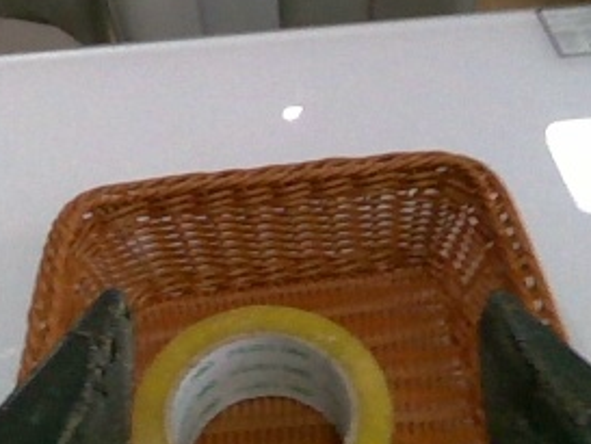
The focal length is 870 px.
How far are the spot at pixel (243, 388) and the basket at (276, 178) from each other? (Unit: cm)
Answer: Around 11.4 centimeters, point to point.
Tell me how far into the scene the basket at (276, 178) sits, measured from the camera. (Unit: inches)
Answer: About 18.8 inches.
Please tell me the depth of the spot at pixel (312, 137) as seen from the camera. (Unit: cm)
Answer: 62.8 centimeters, roughly.
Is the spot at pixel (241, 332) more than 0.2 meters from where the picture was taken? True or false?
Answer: true
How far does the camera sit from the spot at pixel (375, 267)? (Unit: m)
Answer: Close to 0.502 meters.
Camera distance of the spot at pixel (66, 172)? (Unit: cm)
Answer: Around 61.3 centimeters.
